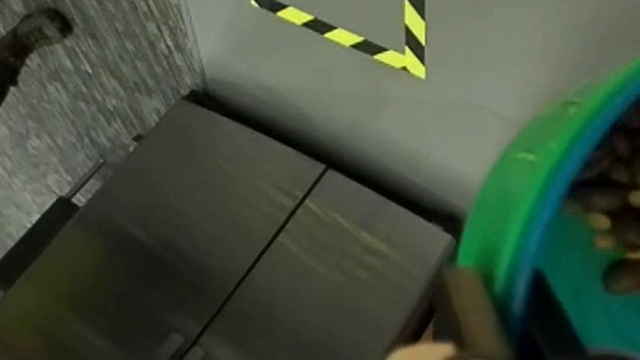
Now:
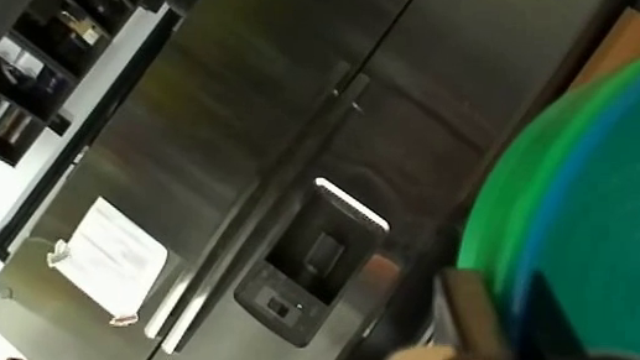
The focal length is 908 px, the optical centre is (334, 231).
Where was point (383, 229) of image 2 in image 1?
out of view
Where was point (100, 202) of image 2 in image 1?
out of view
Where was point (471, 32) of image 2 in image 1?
[306, 310]
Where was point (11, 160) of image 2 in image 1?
out of view
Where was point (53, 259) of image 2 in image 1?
out of view
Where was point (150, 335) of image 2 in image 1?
out of view
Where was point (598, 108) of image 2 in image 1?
moved
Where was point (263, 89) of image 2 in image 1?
out of view
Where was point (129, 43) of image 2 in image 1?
out of view
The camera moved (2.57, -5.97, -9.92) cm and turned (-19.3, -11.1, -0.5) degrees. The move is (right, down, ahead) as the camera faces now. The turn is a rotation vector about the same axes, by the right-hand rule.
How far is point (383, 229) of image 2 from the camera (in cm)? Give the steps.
Match in image 1: out of view, so can't triangulate
Depth ~ 236.6 cm
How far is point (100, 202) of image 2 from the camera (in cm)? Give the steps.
Match in image 1: out of view, so can't triangulate
Depth ~ 251.8 cm
